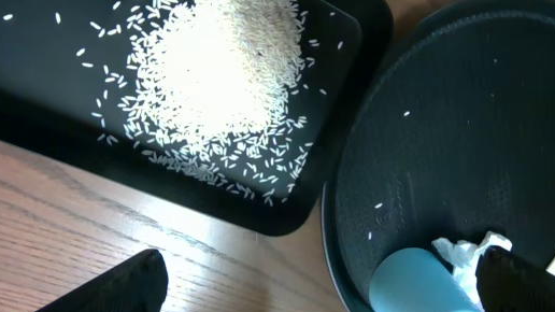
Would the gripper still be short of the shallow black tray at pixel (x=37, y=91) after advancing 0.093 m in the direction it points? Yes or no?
yes
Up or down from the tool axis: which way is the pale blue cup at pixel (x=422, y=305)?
Shift down.
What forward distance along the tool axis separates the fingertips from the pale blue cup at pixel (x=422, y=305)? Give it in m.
Around 0.10 m forward.
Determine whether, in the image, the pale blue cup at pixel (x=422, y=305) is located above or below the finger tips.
In the image, the pale blue cup at pixel (x=422, y=305) is below the finger tips.
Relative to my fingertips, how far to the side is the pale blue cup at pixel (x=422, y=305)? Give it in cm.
Around 7 cm right.
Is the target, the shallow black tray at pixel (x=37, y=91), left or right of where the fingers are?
I'm going with left.
